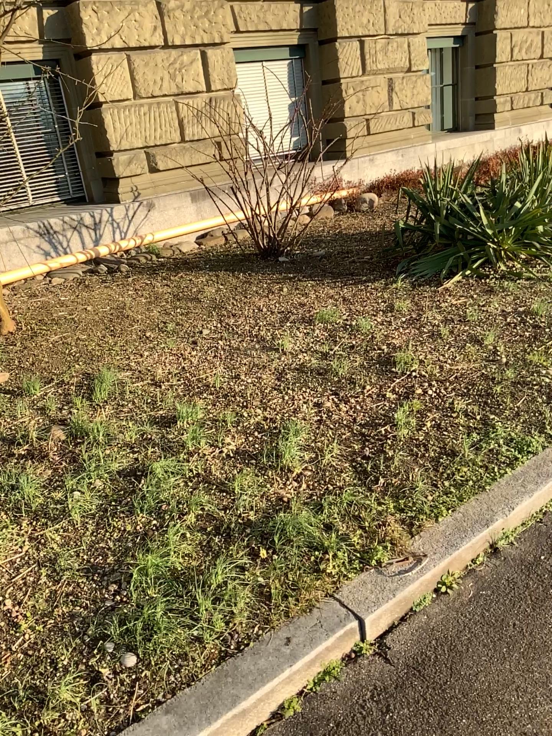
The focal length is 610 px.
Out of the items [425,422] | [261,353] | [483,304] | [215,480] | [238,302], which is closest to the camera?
[215,480]

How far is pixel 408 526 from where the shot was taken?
215 centimetres

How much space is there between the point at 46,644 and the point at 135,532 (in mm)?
503

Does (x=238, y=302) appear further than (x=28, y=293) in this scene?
No

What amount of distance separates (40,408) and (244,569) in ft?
5.38

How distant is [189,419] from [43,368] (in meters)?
1.22

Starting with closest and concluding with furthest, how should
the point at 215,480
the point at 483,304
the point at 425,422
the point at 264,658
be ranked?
1. the point at 264,658
2. the point at 215,480
3. the point at 425,422
4. the point at 483,304

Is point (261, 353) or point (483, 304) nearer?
point (261, 353)

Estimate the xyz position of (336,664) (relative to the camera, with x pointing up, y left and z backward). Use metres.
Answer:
(-0.88, -0.18, -1.76)

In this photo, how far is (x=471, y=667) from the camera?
171 centimetres

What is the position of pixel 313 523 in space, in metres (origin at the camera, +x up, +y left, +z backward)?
(-0.58, -0.14, -2.18)

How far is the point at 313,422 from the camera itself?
2.87 m

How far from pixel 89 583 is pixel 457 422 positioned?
1.68 metres

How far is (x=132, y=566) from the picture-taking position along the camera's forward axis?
81.3 inches

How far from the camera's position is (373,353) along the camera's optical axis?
3564 mm

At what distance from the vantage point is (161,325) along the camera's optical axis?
13.9ft

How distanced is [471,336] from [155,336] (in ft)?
6.61

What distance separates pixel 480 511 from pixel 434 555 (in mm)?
309

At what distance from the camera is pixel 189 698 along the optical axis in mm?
1606

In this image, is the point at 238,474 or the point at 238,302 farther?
the point at 238,302

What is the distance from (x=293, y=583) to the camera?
193 cm

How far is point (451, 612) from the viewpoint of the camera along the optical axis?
1894 millimetres

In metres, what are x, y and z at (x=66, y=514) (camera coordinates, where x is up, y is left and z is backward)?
(-0.60, 0.81, -2.35)
